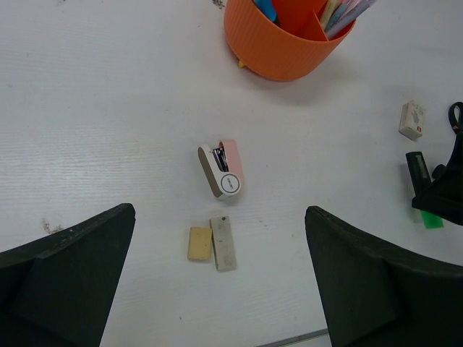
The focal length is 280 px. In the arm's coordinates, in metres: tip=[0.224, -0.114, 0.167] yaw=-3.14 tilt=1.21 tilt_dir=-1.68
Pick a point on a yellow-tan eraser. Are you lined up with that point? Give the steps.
Yellow-tan eraser: at (200, 235)
Where the gripper would land if lowered straight down: (178, 238)
Offset right in the image ~ 0.021 m
Offset up in the image ~ 0.003 m
Image right, in the arm's axes = (cos(yaw), sin(yaw)) = (cos(-3.14), sin(-3.14)) = (-1.000, -0.002)
Image up, in the arm's axes = (-sin(yaw), cos(yaw)) = (0.002, -1.000)
Move = offset right * image right + offset up * image up = 0.021 * (-1.000, -0.002) + 0.003 * (0.002, -1.000) = (-0.021, -0.003) m
New position = tip + move = (0.224, -0.114) + (-0.021, -0.003) = (0.203, -0.117) m
Distance to move = sqrt((-0.021)**2 + (-0.003)**2) = 0.021 m
Lined up (within 0.02 m)? 0.021 >= 0.02, so no
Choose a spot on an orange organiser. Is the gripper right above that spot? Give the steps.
Orange organiser: at (283, 53)
Where the gripper would land if lowered straight down: (178, 238)
Offset right in the image ~ 0.095 m
Offset up in the image ~ 0.200 m
Image right, in the arm's axes = (cos(yaw), sin(yaw)) = (cos(-3.14), sin(-3.14)) = (-1.000, -0.002)
Image up, in the arm's axes = (-sin(yaw), cos(yaw)) = (0.002, -1.000)
Move = offset right * image right + offset up * image up = 0.095 * (-1.000, -0.002) + 0.200 * (0.002, -1.000) = (-0.095, -0.200) m
New position = tip + move = (0.224, -0.114) + (-0.095, -0.200) = (0.129, -0.314) m
Distance to move = sqrt((-0.095)**2 + (-0.200)**2) = 0.221 m
Lined up (within 0.02 m)? 0.221 >= 0.02, so no
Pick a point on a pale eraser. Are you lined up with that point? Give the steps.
Pale eraser: at (414, 113)
Where the gripper would land if lowered straight down: (178, 238)
Offset right in the image ~ 0.342 m
Offset up in the image ~ 0.196 m
Image right, in the arm's axes = (cos(yaw), sin(yaw)) = (cos(-3.14), sin(-3.14)) = (-1.000, -0.002)
Image up, in the arm's axes = (-sin(yaw), cos(yaw)) = (0.002, -1.000)
Move = offset right * image right + offset up * image up = 0.342 * (-1.000, -0.002) + 0.196 * (0.002, -1.000) = (-0.342, -0.197) m
New position = tip + move = (0.224, -0.114) + (-0.342, -0.197) = (-0.118, -0.311) m
Distance to move = sqrt((-0.342)**2 + (-0.197)**2) = 0.395 m
Lined up (within 0.02 m)? 0.395 >= 0.02, so no
